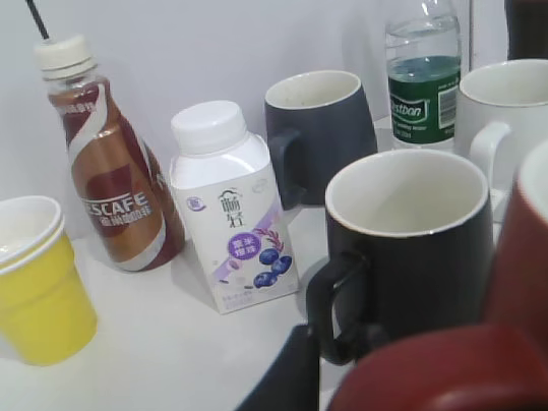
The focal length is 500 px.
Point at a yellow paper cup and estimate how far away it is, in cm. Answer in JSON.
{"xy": [48, 319], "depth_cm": 28.8}
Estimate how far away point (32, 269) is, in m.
0.267
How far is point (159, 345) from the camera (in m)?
0.303
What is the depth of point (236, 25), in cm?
41.3
